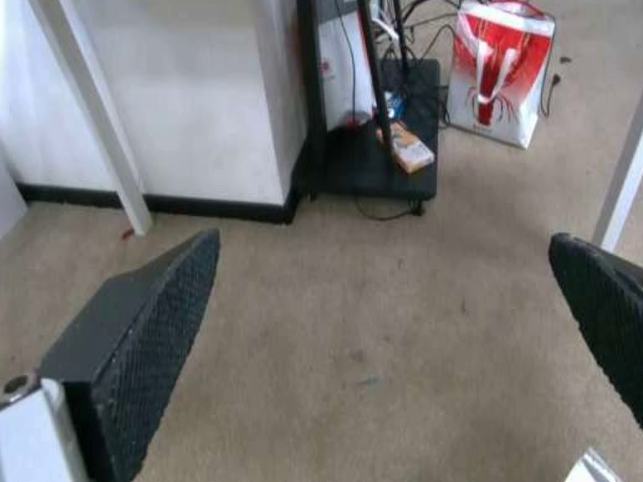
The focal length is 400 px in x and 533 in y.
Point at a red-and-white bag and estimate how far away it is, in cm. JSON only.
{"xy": [503, 39], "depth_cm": 118.1}
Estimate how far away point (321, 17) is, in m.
1.05
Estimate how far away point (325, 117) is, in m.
1.12
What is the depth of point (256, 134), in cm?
101.3
